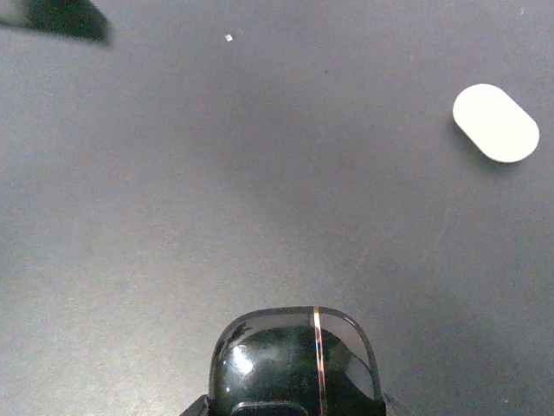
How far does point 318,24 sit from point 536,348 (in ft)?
1.060

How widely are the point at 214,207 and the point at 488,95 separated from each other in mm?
219

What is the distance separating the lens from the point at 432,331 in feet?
0.726

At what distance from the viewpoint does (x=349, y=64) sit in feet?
1.098

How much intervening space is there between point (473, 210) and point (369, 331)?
11.3 centimetres

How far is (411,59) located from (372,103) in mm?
63

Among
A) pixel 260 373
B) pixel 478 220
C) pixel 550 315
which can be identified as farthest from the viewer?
pixel 478 220

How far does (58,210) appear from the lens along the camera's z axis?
295 mm

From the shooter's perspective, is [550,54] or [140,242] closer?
[140,242]

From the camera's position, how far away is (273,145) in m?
0.301

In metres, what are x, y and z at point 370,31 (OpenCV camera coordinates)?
(0.089, -0.167, 0.352)

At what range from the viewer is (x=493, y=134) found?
26.1 centimetres

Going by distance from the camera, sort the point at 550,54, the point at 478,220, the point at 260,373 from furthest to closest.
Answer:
the point at 550,54, the point at 478,220, the point at 260,373

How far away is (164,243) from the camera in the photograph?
270 mm

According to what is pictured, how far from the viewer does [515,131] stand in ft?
0.841

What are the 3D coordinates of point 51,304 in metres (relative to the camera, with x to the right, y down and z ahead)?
(-0.153, 0.066, 0.258)

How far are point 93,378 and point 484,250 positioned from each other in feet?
0.855

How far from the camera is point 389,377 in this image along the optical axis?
212mm

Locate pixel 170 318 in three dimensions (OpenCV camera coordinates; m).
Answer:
(-0.069, 0.071, 0.244)

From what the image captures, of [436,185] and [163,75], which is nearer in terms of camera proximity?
[436,185]

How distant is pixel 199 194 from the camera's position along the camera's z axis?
0.941ft

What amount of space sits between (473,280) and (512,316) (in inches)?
1.17

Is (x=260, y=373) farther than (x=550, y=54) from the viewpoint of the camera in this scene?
No
